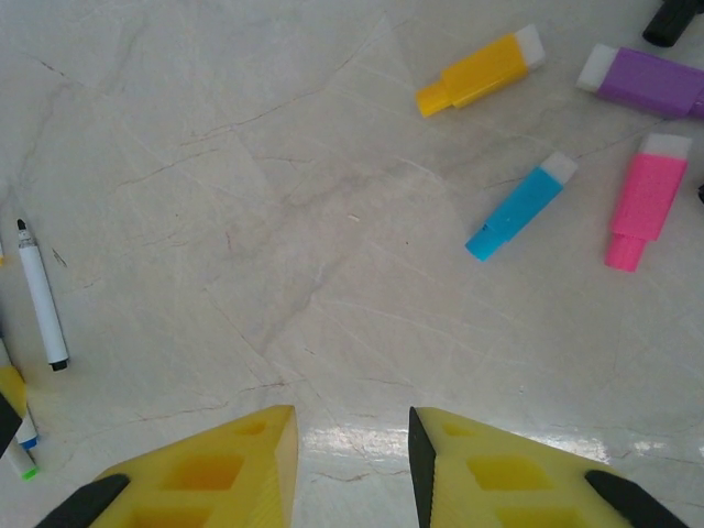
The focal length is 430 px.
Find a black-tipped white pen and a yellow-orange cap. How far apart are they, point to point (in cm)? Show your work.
Black-tipped white pen: at (39, 292), depth ≈ 24.4 cm
Yellow-orange cap: at (479, 72), depth ≈ 13.8 cm
Offset across the image ≈ 23.1 cm
Depth offset = 24.4 − 13.8 = 10.6 cm
Distance = √(offset across the image² + depth offset²) = √(23.1² + 10.6²) = 25.4 cm
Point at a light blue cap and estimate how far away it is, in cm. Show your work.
Pixel: (517, 209)
Opposite edges: (473, 255), (569, 158)
Apparent size = √((569 − 473)² + (255 − 158)²) = 136 px
Real size ≈ 4.2 cm
Distance from the camera = focal length × real size ÷ apparent size = 430 × 4.2 ÷ 136 = 13.3 cm
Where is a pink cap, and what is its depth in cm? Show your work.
Pixel: (641, 209)
Opposite edges: (618, 268), (670, 135)
Apparent size = √((670 − 618)² + (268 − 135)²) = 143 px
Real size ≈ 4.1 cm
Distance from the camera = focal length × real size ÷ apparent size = 430 × 4.1 ÷ 143 = 12.3 cm
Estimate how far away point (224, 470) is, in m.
0.070
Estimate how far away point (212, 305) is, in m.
0.207
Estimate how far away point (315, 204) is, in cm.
17.8
